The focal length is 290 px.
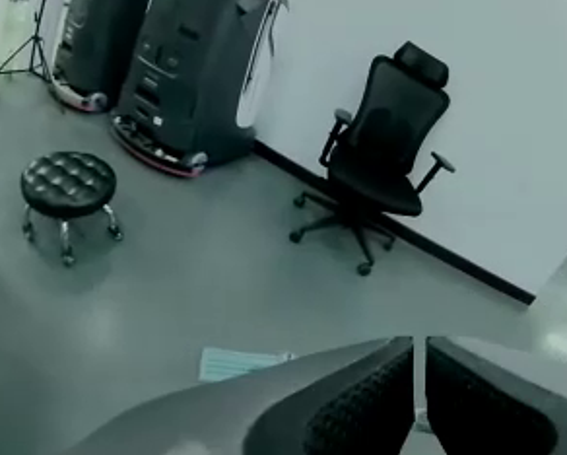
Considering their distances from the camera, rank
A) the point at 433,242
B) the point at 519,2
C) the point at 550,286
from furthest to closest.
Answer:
the point at 550,286 → the point at 433,242 → the point at 519,2

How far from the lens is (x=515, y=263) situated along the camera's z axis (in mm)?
1596

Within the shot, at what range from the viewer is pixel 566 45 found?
0.94 m

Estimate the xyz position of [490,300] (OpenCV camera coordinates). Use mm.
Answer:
(1311, 536, 1595)

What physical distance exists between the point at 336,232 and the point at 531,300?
61.80 inches

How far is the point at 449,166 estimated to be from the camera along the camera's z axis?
4.179ft

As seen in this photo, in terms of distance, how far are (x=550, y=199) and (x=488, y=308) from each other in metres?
0.85

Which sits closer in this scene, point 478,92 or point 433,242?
point 478,92

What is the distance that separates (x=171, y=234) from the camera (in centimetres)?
131.2

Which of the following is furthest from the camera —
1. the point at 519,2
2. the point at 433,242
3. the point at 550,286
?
the point at 550,286

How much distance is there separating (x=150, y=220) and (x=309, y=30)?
54.92 inches

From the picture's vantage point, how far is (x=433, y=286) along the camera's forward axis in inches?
61.90

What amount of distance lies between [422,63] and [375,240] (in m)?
1.13

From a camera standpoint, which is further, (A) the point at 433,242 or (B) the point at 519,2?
(A) the point at 433,242

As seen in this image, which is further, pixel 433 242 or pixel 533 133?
pixel 433 242

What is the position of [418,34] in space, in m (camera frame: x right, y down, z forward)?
(0.689, -1.131, 1.353)

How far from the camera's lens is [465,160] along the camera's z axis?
1511mm

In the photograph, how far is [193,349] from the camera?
0.95 meters

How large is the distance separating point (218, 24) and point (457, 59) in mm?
1292

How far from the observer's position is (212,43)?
130.6cm

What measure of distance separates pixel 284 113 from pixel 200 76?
2.267 ft

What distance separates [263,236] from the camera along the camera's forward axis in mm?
1504

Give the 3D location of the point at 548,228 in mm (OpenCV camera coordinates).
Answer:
(1700, 52, 1395)
